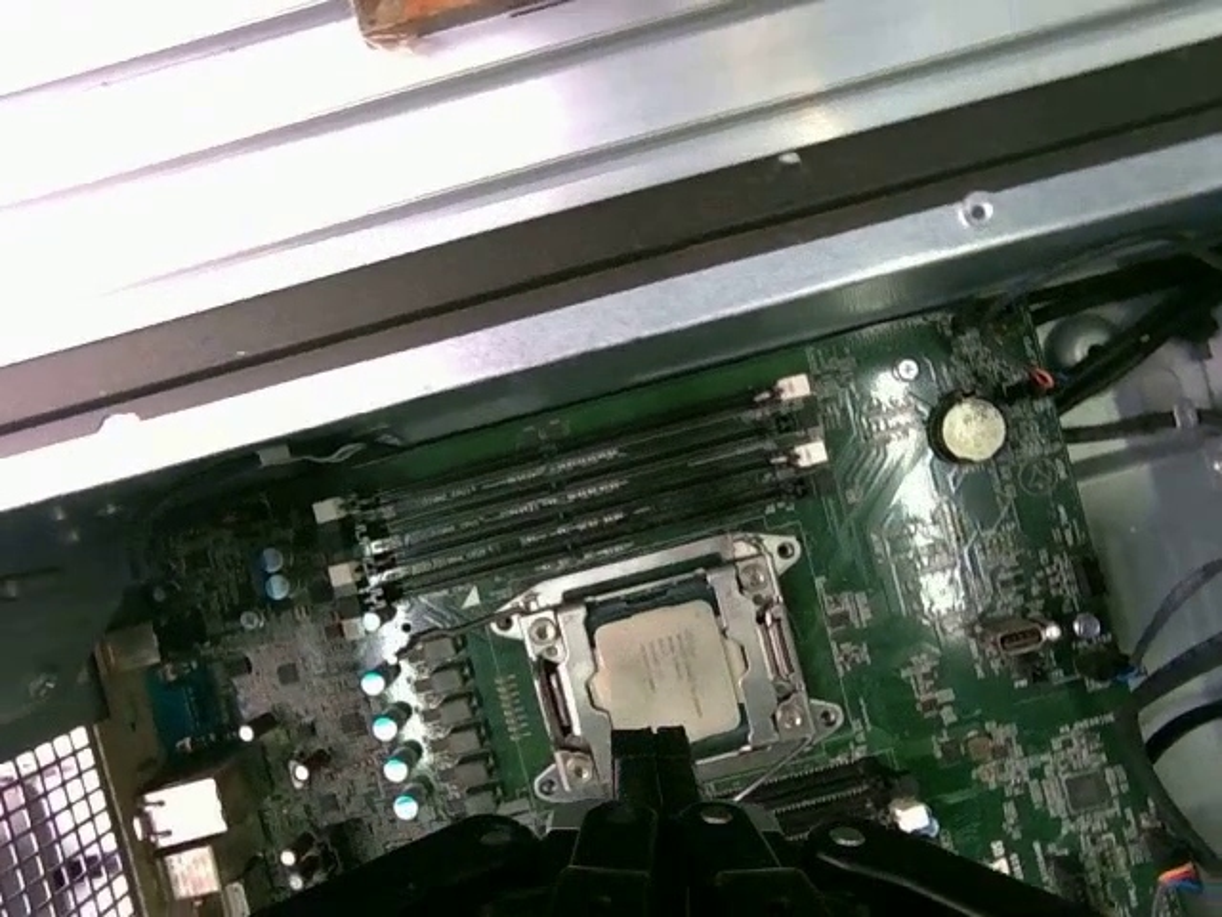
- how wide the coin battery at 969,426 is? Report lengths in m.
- 0.024 metres wide.
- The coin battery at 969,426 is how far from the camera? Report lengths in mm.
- Close to 238 millimetres.
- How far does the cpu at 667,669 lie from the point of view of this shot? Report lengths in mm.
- 238 millimetres or so.
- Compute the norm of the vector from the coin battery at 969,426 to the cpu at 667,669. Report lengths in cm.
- 12.2 centimetres
